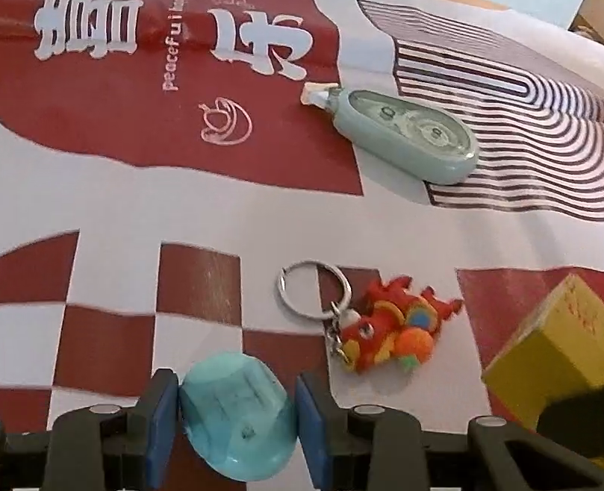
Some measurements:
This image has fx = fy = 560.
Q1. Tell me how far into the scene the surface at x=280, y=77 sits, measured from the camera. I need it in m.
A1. Roughly 0.307 metres.

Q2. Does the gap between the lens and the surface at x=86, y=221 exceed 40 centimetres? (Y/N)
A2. N

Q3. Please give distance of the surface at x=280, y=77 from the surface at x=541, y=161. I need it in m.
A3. Just about 0.167 metres.

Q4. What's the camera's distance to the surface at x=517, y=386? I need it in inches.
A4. It's about 5.9 inches away.

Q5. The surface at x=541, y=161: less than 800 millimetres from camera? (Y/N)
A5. Y

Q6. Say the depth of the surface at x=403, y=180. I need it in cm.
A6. About 28.2 centimetres.

